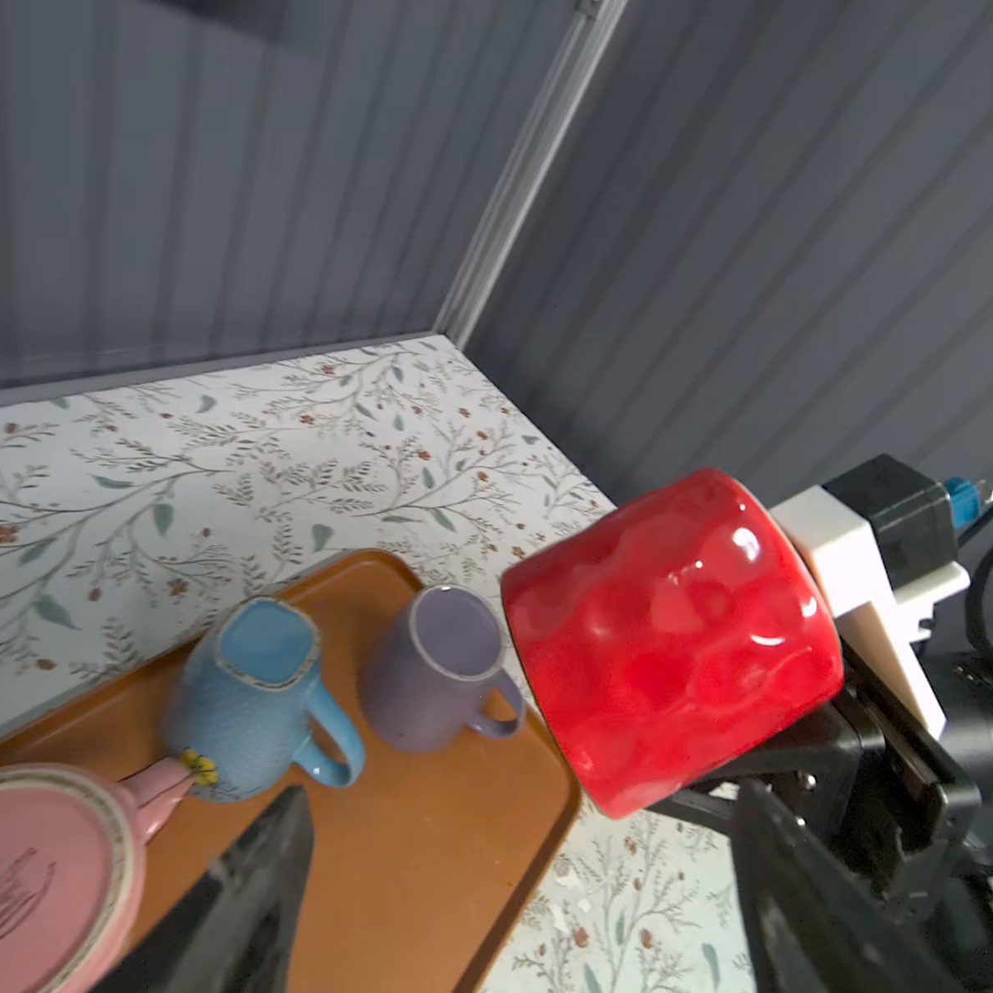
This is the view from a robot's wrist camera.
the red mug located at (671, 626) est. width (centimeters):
8.5
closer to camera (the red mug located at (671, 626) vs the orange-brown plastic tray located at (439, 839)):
red mug
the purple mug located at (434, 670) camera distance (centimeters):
35.6
